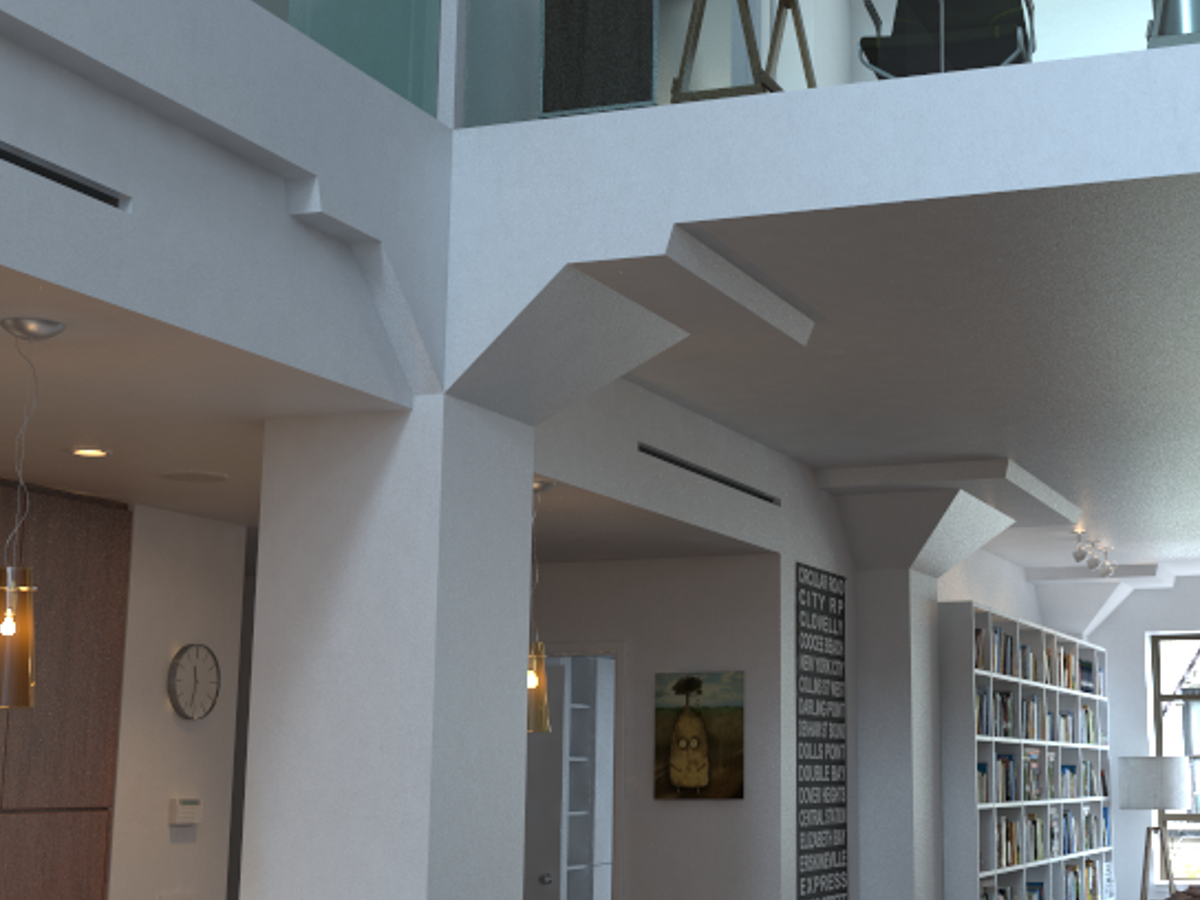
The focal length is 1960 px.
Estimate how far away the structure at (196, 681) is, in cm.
788.9
